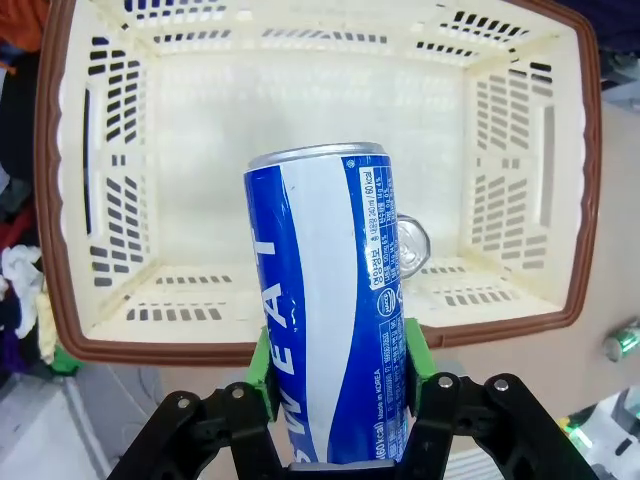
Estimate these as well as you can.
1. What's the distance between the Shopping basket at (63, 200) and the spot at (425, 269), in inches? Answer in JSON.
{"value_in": 13.5}
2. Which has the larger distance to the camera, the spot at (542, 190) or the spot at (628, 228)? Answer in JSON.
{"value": "spot at (628, 228)"}
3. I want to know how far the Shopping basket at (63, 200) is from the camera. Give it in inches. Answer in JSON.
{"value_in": 7.0}
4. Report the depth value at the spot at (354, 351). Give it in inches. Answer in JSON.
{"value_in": 4.2}
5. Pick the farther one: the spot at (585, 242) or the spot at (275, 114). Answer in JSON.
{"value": "spot at (275, 114)"}
